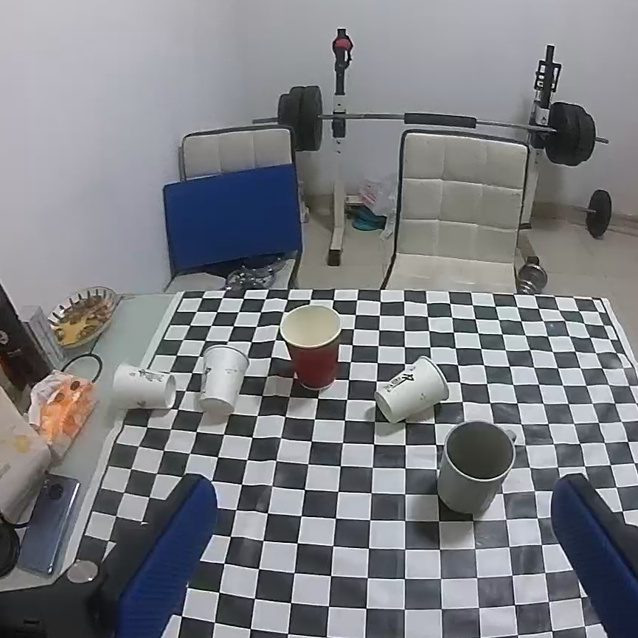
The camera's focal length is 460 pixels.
relative to the small white cup at (223,373), is the phone left or right in the picture?

Left

With fingers that open to 4 cm, is the red paper cup at (310,330) too wide for the gripper to close around it? (Y/N)

Y

The small white cup at (223,373) is where the white paper cup at (420,386) has to end up. Which way does it move, left or right?

Left

In terms of the image's left and right, which way does the red paper cup at (310,330) go to reach the phone?

Left

In the image, should the red paper cup at (310,330) move up or down to reach the phone?

Down

The small white cup at (223,373) remains still. In the picture, must the phone travel down or up to get to it?

Up

Which way in the image, up or down, should the robot move the white paper cup at (420,386) to put it at the phone?

Down

